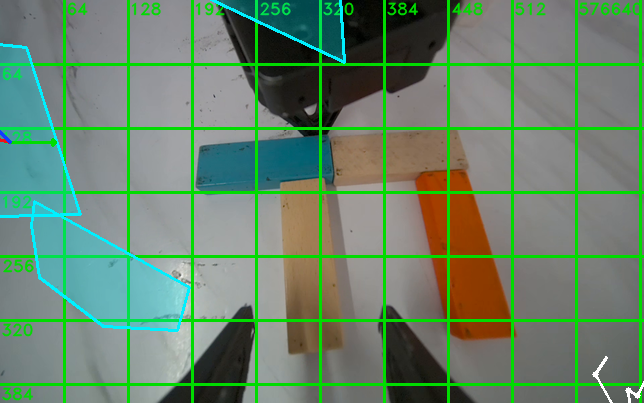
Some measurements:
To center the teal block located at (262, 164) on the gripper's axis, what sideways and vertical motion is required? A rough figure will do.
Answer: Translate 36 millimeters left and 37 millimeters up.
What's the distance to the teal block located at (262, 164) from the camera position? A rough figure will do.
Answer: I'd say 148 millimeters.
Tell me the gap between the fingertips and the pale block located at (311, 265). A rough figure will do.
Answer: 35 millimeters from the fingertips.
